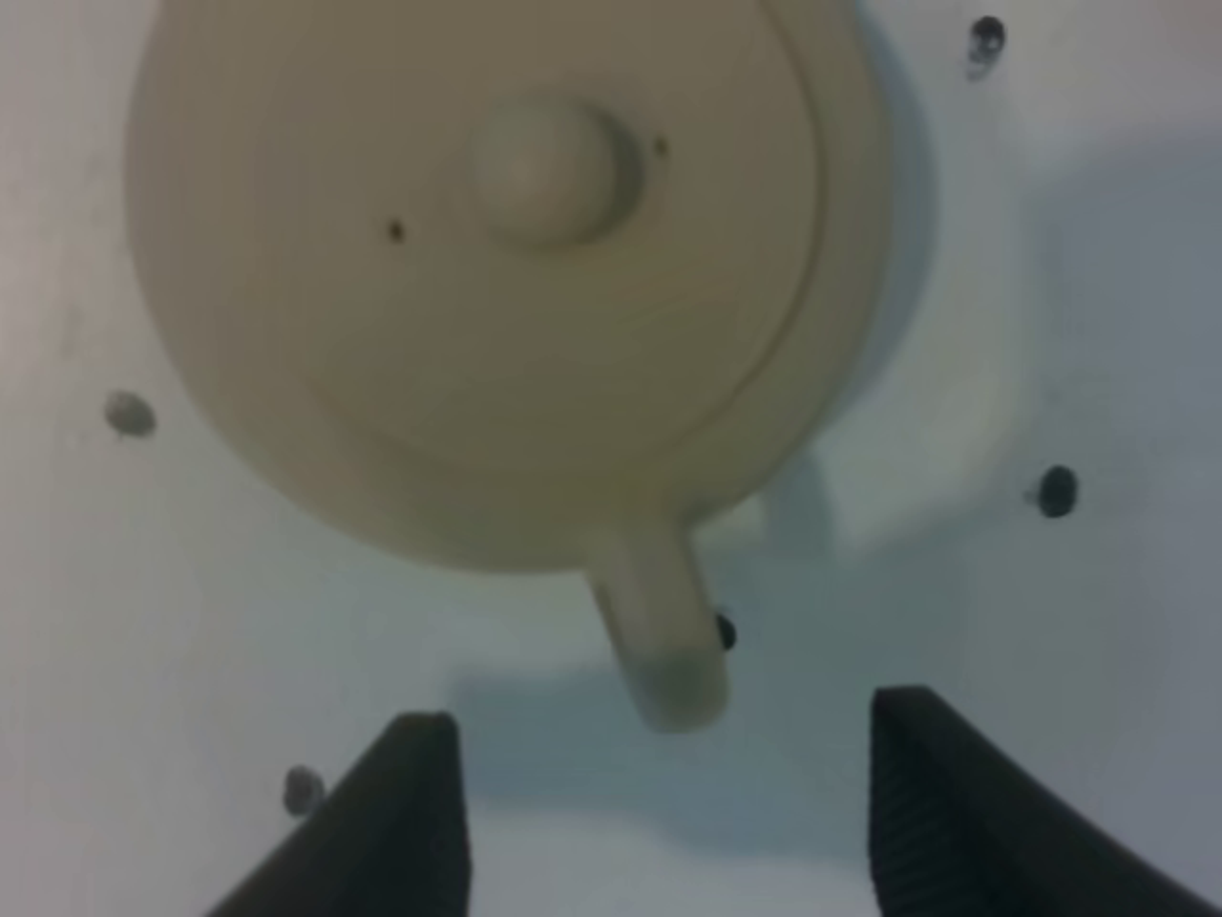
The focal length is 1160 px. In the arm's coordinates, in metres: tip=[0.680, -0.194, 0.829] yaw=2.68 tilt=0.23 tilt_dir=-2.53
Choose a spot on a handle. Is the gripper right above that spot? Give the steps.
Handle: at (659, 640)
Spot straight below the gripper: (620, 700)
Gap right in the image ≈ 0.004 m
Gap up in the image ≈ 0.008 m
Image right, in the arm's axes = (cos(yaw), sin(yaw)) = (cos(2.68), sin(2.68)) = (-0.895, 0.445)
Image up, in the arm's axes = (-sin(yaw), cos(yaw)) = (-0.445, -0.895)
Move = gap right · image right + gap up · image up = 0.004 · (-0.895, 0.445) + 0.008 · (-0.445, -0.895) = (-0.007, -0.005) m
Target = tip + move = (0.680, -0.194) + (-0.007, -0.005) = (0.673, -0.199) m
Distance to move = √((-0.007)² + (-0.005)²) = 0.009 m
Lined up (within 0.02 m)? 0.009 < 0.02, so yes
